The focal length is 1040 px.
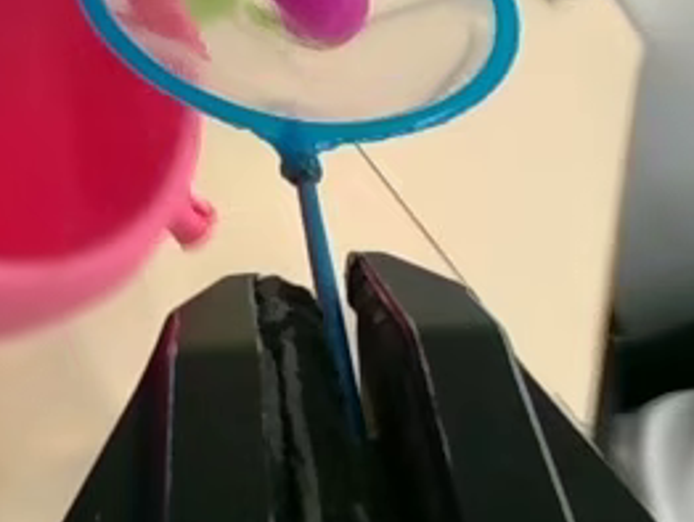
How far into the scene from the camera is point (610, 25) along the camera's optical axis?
757 mm

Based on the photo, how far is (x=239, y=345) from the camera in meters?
0.075

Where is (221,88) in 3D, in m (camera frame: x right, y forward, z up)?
(-0.019, 0.155, 0.026)

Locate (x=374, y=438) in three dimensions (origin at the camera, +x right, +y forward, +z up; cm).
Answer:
(0.2, 7.5, -1.3)

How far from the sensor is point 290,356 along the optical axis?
0.080m

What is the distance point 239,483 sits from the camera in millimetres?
64

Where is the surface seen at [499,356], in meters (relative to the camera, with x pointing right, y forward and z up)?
(0.010, 0.075, -0.007)

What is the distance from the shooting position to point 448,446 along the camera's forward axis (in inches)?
2.61

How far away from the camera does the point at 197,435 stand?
0.067m

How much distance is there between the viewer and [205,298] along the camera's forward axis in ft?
0.285

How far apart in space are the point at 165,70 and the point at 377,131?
0.034 m

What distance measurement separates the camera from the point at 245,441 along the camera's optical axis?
0.218 ft

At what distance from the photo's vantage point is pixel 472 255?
475mm
